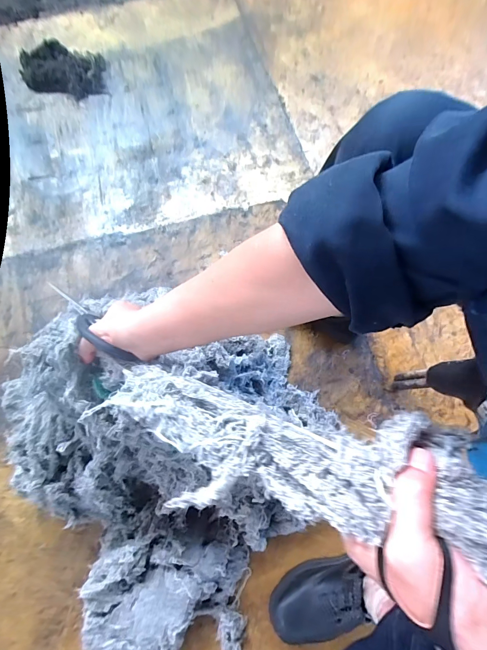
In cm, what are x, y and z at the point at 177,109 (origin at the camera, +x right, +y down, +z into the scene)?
(-20.9, -68.0, 107.0)

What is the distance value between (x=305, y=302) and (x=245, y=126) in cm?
95.5

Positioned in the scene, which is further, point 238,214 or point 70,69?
point 70,69

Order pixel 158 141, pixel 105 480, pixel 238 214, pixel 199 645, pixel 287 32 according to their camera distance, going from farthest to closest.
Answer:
pixel 287 32 > pixel 158 141 > pixel 238 214 > pixel 199 645 > pixel 105 480

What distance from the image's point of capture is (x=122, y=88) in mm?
1111

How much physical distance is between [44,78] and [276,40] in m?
0.792

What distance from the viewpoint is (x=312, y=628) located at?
0.552 m

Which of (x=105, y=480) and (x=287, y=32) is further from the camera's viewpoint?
(x=287, y=32)

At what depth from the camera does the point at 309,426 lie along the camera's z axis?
658 mm

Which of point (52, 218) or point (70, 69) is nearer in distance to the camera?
point (52, 218)

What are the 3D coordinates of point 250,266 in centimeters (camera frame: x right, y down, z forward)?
(0.5, -4.4, 25.6)

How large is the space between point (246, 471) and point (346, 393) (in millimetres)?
512

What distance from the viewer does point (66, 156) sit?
1000mm

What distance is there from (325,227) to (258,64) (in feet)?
4.000

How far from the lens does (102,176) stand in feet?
3.165

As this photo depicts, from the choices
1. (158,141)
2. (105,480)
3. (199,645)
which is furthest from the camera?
(158,141)

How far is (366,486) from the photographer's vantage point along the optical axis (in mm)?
200

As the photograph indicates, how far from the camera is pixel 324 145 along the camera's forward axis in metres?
0.935

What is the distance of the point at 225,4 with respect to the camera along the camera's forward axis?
1275mm

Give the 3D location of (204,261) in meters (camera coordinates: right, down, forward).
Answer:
(-0.097, -0.156, 0.834)

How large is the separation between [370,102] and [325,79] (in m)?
0.168

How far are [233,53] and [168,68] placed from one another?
228 millimetres

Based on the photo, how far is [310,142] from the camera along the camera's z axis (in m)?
0.954
